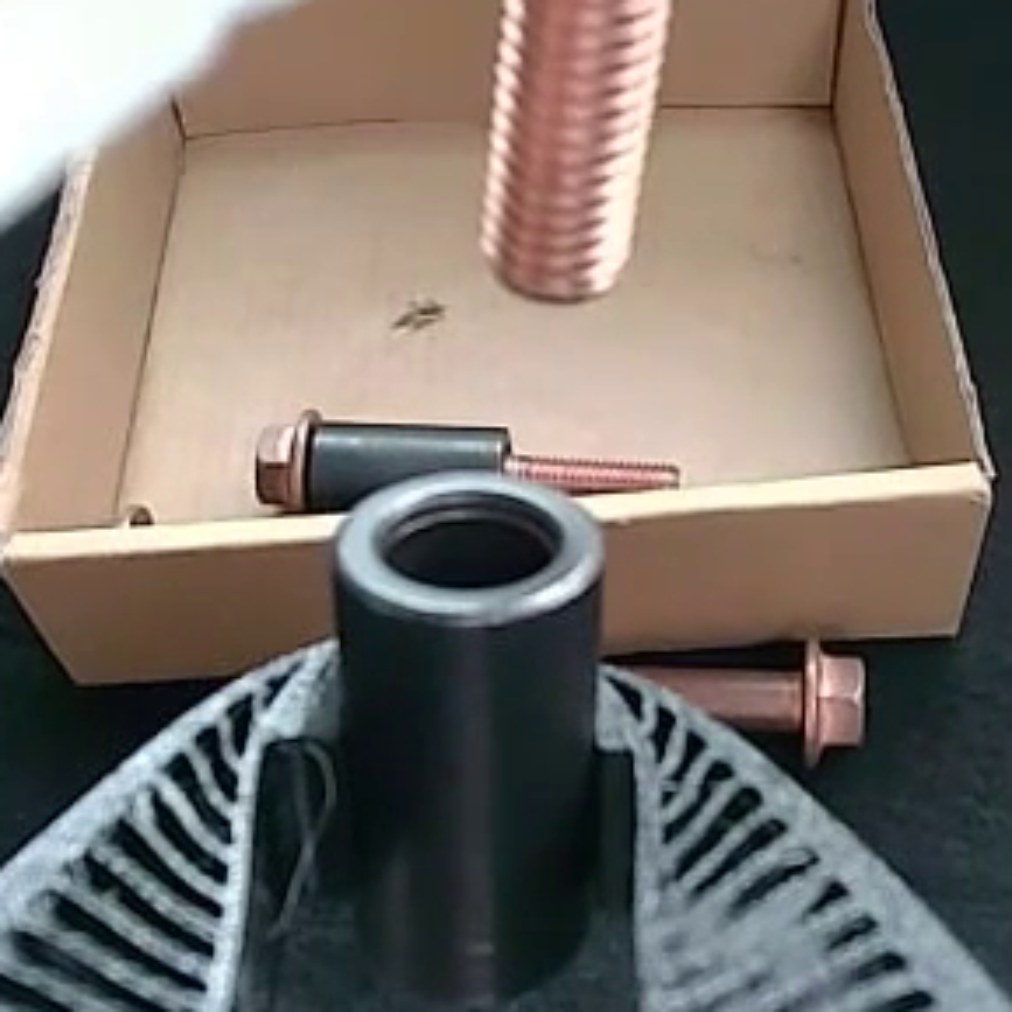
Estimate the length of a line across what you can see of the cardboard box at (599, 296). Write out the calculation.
Actual size ≈ 15.8 cm
Endpoints: (28, 330), (944, 277)
Size in pixels = √((944 - 28)² + (330 - 277)²) = 918 px
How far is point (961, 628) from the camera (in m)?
0.277
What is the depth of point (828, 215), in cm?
33.4
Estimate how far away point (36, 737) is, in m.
0.271
